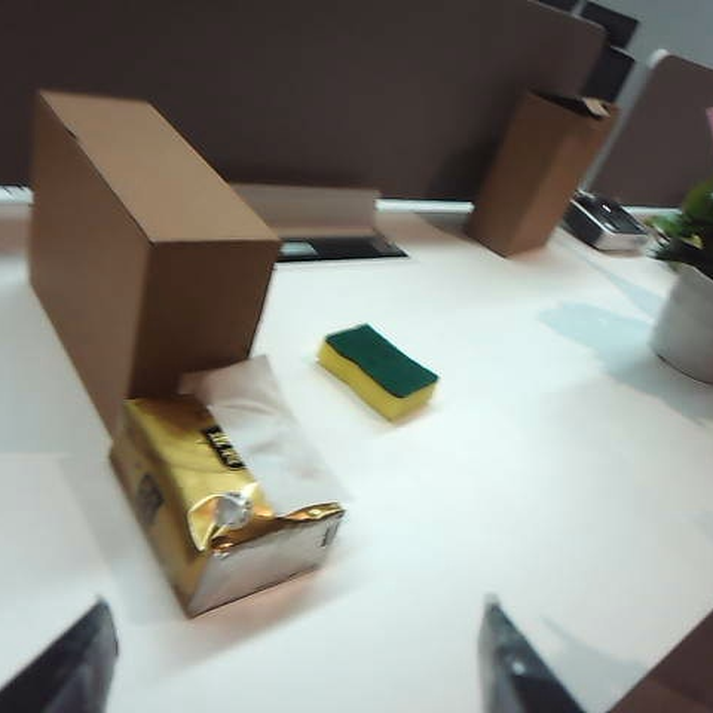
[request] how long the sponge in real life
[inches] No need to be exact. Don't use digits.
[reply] four inches
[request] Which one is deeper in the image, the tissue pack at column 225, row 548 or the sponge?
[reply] the sponge
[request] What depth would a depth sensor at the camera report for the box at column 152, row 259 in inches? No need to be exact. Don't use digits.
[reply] sixteen inches
